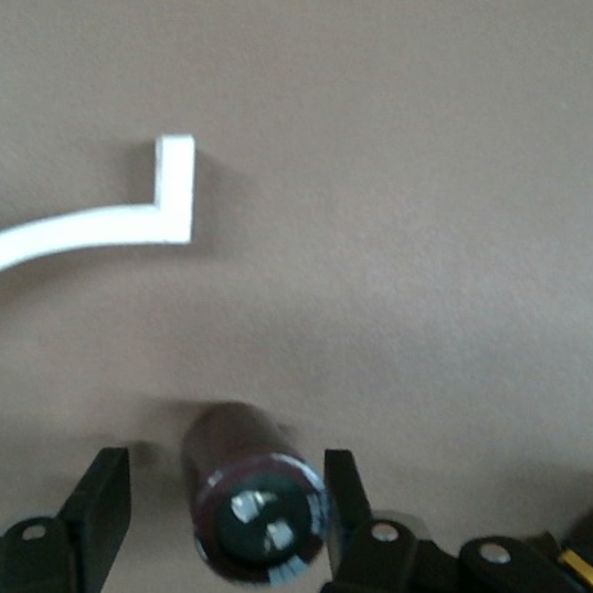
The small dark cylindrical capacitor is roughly 2.8cm across.
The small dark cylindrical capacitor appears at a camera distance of 12.2cm.
